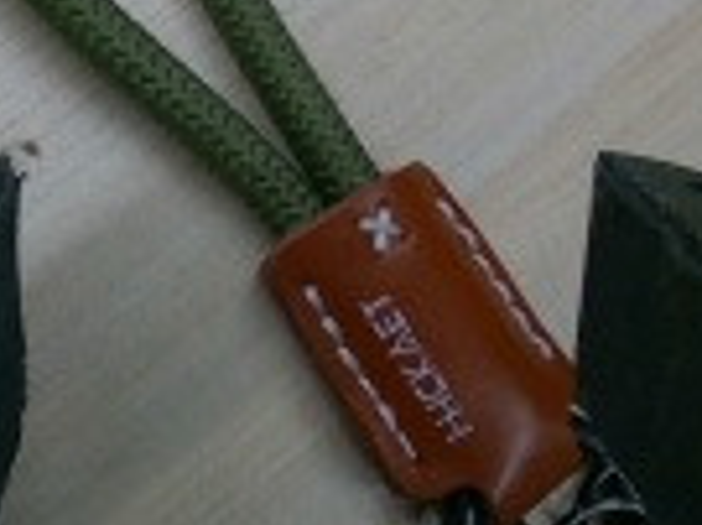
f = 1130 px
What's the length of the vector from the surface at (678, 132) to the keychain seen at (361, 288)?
2.1 inches
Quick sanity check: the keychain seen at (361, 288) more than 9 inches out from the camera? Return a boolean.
False
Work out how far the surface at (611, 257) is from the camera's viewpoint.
3.8 inches
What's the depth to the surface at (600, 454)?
5.2 inches
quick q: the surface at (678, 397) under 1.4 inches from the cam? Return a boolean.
False
